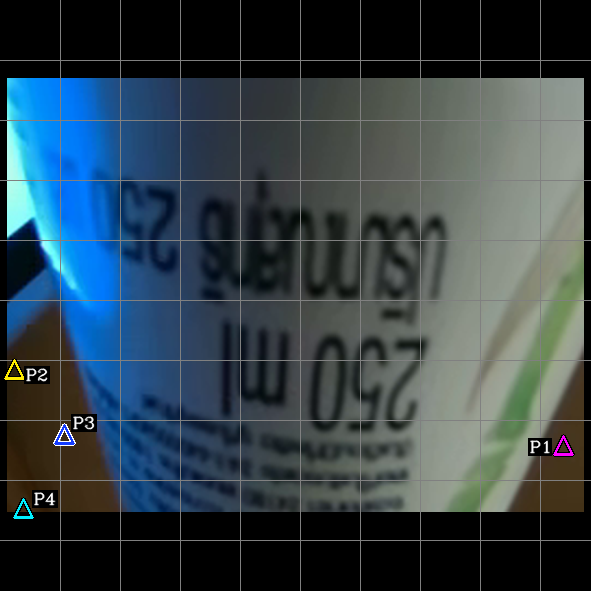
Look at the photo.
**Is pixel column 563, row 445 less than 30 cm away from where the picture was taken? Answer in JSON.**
{"estimate": true}

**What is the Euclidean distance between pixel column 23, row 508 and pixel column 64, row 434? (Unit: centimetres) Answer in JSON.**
{"estimate_cm": 2.7}

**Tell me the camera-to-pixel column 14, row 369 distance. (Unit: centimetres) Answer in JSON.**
{"estimate_cm": 21.7}

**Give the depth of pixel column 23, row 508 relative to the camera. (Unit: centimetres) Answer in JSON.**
{"estimate_cm": 22.9}

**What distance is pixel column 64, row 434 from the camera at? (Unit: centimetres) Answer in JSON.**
{"estimate_cm": 23.1}

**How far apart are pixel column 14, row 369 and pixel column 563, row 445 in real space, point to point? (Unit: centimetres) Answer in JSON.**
{"estimate_cm": 17.6}

